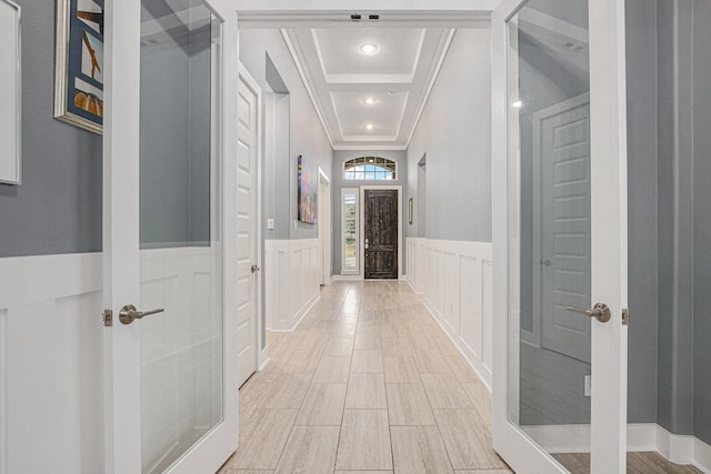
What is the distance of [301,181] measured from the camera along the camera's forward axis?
184 inches

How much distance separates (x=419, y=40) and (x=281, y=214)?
2353 mm

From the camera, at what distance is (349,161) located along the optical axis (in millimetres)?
9000

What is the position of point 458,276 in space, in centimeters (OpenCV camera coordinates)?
(92, 36, 355)

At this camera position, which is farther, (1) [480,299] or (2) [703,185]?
(1) [480,299]

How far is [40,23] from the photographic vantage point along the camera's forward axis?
1.07 m

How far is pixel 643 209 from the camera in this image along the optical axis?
6.17 feet

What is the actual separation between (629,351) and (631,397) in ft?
0.75

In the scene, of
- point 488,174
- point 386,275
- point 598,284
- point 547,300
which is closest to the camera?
point 598,284

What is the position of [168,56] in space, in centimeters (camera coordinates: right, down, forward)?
(-71, -69, 150)

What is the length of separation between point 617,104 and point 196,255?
63.6 inches

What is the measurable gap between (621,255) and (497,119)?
910mm

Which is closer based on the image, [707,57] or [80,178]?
[80,178]

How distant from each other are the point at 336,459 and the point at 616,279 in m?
1.40

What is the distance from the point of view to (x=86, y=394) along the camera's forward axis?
1227 millimetres

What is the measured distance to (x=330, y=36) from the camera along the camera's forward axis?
4125mm

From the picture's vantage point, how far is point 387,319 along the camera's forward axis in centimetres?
480

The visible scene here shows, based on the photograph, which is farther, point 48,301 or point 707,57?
point 707,57

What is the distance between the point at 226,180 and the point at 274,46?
232 centimetres

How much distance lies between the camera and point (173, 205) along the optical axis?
154 centimetres

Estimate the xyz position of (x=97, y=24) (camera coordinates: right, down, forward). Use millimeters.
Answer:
(-833, -684, 1272)

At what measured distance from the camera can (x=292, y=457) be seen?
6.01 feet

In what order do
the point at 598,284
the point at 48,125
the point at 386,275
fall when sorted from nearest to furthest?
1. the point at 48,125
2. the point at 598,284
3. the point at 386,275
